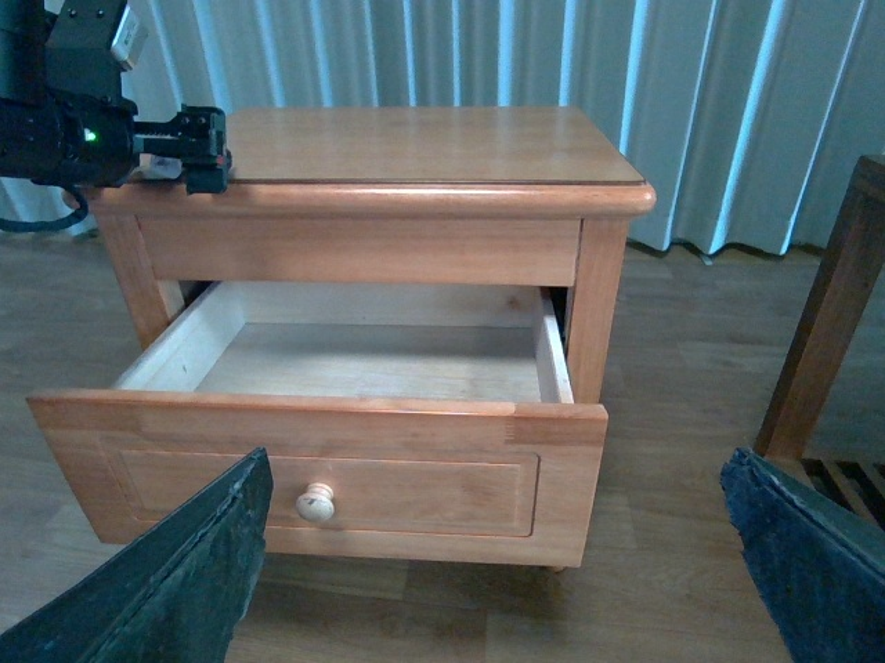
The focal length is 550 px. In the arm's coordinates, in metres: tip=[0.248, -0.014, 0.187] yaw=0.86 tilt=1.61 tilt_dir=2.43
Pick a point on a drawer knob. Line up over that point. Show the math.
Drawer knob: at (314, 504)
Going straight down, the gripper lands: below the image
Gap right in the image ≈ -0.099 m
Gap up in the image ≈ 0.187 m
Image right, in the arm's axes = (cos(yaw), sin(yaw)) = (cos(0.86), sin(0.86)) = (0.652, 0.758)
Image up, in the arm's axes = (-sin(yaw), cos(yaw)) = (-0.758, 0.652)
Move = gap right · image right + gap up · image up = -0.099 · (0.652, 0.758) + 0.187 · (-0.758, 0.652) = (-0.206, 0.047) m
Goal = tip + move = (0.248, -0.014) + (-0.206, 0.047) = (0.042, 0.033) m
Distance to move = √((-0.206)² + 0.047²) = 0.211 m
Lined up before moving (within 0.02 m)? 0.211 ≥ 0.02, so no
